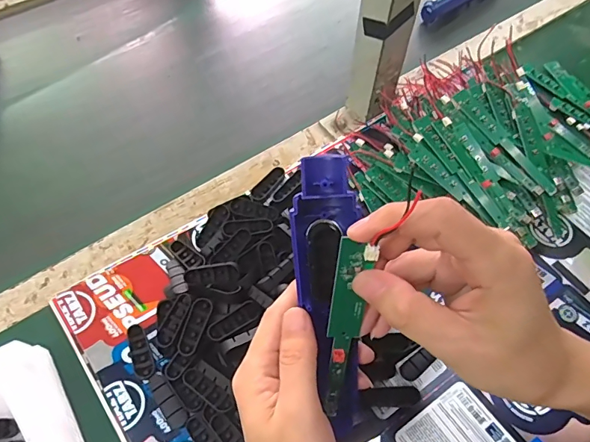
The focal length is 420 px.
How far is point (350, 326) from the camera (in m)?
0.243
